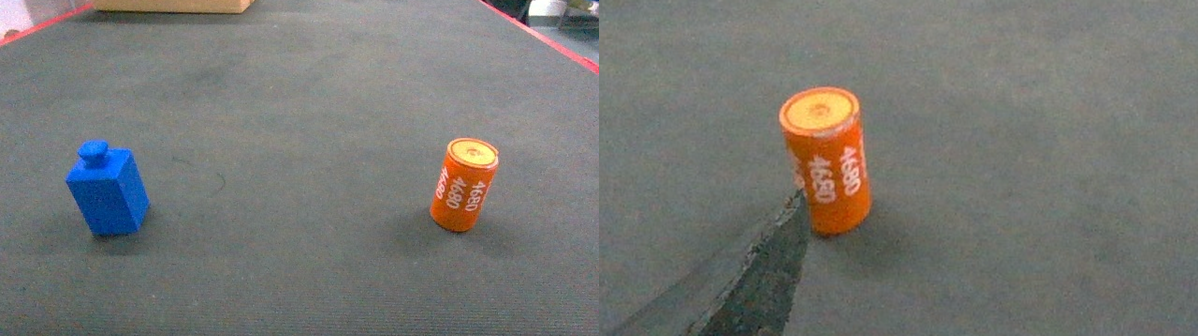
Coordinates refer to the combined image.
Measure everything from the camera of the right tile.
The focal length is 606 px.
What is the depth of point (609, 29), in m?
0.620
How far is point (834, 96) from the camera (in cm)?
36.4
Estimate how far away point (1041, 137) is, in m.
0.469
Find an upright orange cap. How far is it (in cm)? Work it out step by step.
Position in the image: (826, 161)
Edges: (812, 87), (851, 228)
Size in the image = √((851 − 812)² + (228 − 87)²) = 146 px
Physical size ≈ 9.1 cm
Distance = focal length × physical size ÷ size in the image = 606 × 9.1 ÷ 146 = 37.8 cm
